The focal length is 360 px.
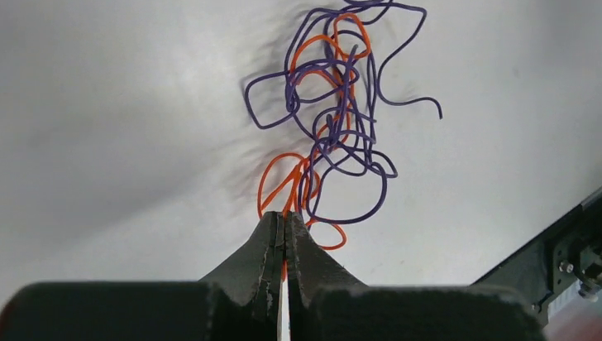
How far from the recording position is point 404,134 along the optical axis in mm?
239

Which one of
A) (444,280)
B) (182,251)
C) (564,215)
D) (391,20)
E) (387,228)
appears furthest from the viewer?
(564,215)

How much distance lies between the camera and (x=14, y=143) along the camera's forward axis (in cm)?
14.2

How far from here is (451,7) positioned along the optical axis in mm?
230

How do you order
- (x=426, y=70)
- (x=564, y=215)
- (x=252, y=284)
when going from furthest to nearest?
(x=564, y=215), (x=426, y=70), (x=252, y=284)

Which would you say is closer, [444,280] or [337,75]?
[337,75]

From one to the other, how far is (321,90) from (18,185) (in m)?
0.15

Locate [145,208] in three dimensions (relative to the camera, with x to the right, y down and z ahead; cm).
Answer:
(-7.6, 1.9, 17.3)

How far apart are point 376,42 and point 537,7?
0.485ft

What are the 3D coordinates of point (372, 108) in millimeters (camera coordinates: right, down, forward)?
(43, -38, 221)

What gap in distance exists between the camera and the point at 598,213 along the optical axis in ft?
1.29

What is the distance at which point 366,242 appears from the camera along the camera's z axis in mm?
249

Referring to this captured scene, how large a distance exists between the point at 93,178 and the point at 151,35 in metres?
0.07

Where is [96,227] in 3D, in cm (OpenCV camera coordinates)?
(-9.6, 2.7, 16.5)

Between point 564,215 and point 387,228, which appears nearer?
point 387,228

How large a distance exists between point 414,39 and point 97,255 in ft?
0.70

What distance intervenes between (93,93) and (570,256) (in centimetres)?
45.9

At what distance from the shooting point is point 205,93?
17.3cm

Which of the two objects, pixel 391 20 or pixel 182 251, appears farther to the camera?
pixel 391 20

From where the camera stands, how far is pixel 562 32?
0.29 meters

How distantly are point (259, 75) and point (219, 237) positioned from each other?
89 millimetres

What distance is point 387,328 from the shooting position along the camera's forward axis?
1.23 inches

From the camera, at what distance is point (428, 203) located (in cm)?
26.8
